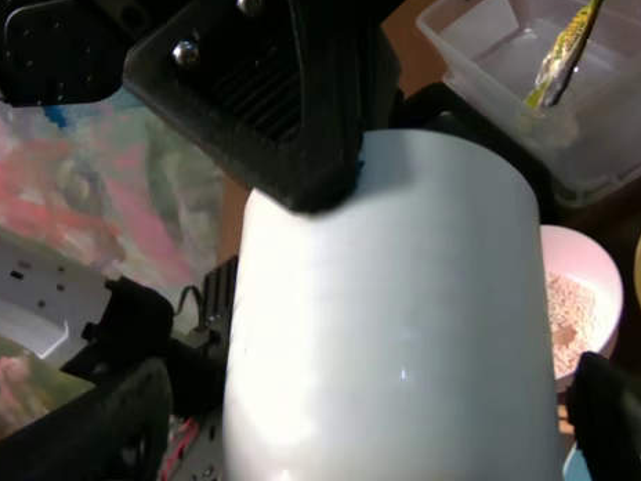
Prompt: How far is the rice in front of your fingers, counting only the direction they point in mm? Return JSON.
Response: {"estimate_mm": 198}

Prompt: The rice sideways from the fingers: how far in mm? Return JSON. Positive means right.
Response: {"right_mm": 146}

